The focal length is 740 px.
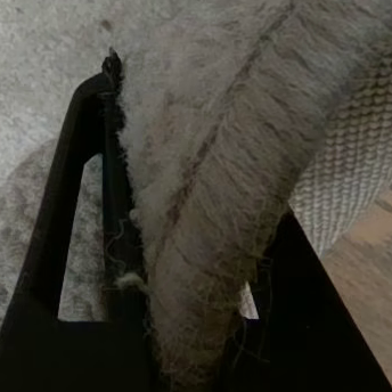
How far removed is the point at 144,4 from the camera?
24.9cm

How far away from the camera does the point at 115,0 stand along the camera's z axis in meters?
0.248

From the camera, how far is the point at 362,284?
0.428m

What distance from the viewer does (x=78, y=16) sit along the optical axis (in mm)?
254

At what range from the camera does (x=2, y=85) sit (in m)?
0.287

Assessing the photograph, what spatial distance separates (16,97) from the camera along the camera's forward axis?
11.49 inches

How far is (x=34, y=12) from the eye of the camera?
254 millimetres

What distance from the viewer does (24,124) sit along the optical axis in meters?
0.305
